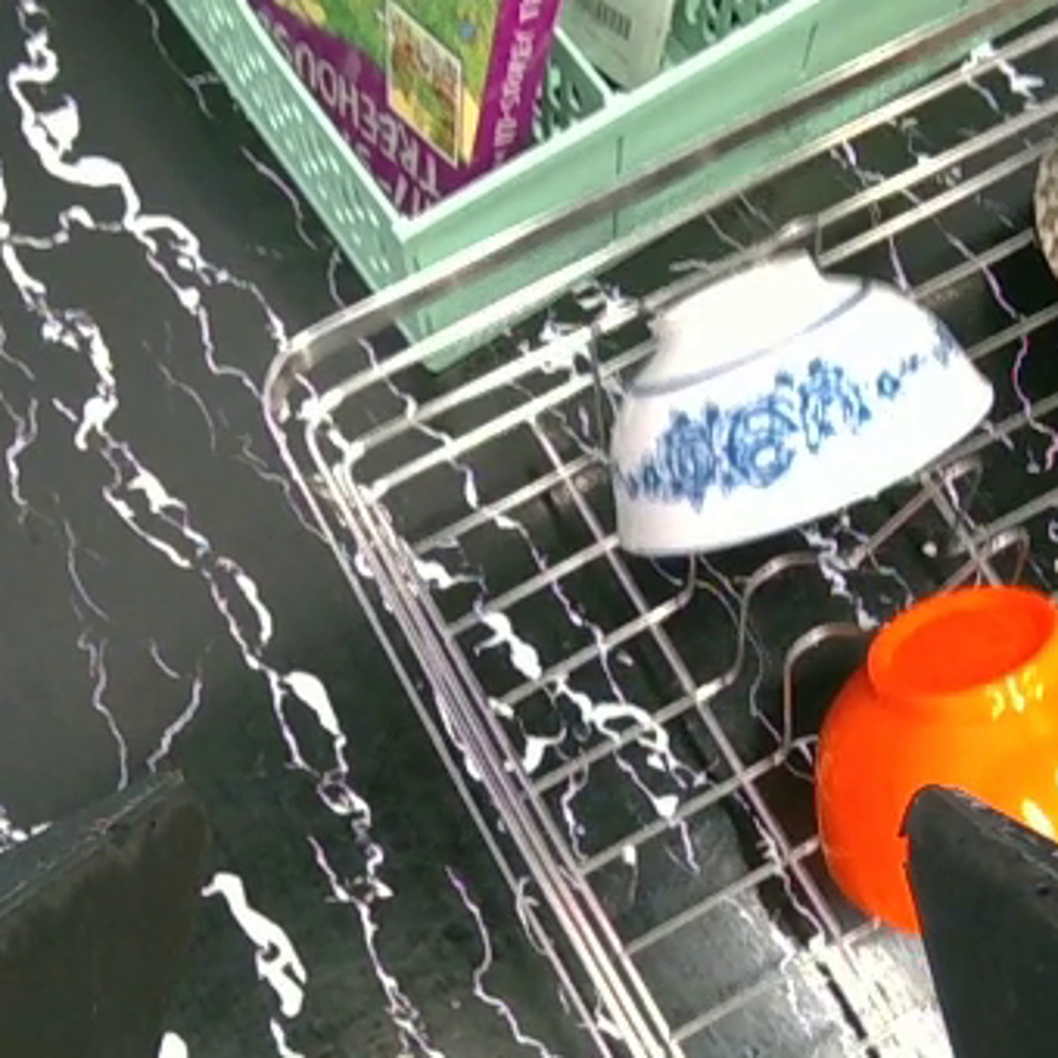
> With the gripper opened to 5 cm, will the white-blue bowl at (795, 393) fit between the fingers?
No.
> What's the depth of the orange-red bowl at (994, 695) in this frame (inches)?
Looks like 12.2 in.
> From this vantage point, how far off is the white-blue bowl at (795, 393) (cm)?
Estimated at 32.0 cm.
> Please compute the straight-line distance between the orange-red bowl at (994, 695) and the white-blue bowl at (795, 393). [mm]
roughly 94 mm
